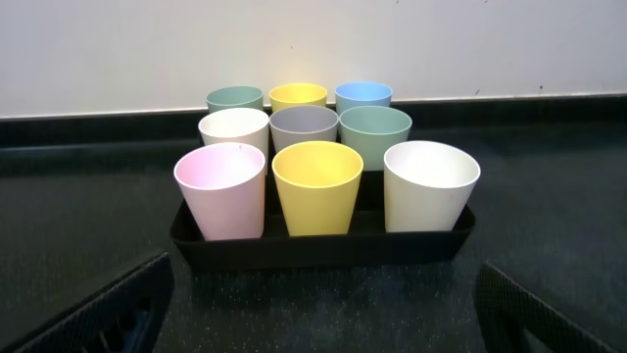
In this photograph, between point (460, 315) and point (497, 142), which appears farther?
point (497, 142)

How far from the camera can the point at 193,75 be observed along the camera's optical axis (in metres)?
0.489

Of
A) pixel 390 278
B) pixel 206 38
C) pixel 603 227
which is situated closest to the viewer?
pixel 390 278

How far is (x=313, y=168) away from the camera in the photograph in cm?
30.3

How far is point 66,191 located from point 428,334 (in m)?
0.450

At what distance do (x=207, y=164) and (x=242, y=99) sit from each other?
0.657 ft

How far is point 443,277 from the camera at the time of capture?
0.276m

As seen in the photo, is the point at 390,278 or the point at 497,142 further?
the point at 497,142

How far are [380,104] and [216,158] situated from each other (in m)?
0.233

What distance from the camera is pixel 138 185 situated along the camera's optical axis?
16.36 inches

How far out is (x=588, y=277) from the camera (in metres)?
0.271

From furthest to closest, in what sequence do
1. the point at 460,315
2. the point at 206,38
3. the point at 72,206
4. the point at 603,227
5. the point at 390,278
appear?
the point at 206,38 → the point at 72,206 → the point at 603,227 → the point at 390,278 → the point at 460,315

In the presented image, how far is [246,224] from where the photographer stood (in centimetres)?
26.9

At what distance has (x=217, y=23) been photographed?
45.3cm

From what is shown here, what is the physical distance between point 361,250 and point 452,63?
371mm

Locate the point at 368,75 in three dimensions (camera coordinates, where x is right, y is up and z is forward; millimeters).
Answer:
(98, 159, 499)

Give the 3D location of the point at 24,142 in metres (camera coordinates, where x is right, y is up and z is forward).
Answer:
(-0.456, 0.056, 0.509)

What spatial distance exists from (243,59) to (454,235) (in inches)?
15.09

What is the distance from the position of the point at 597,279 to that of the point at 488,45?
1.162ft

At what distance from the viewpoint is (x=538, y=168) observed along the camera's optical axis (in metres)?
0.422

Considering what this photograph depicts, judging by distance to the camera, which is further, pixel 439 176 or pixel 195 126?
pixel 195 126

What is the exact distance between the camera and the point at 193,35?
0.460m

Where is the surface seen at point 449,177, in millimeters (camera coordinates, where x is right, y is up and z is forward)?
(129, -1, 287)
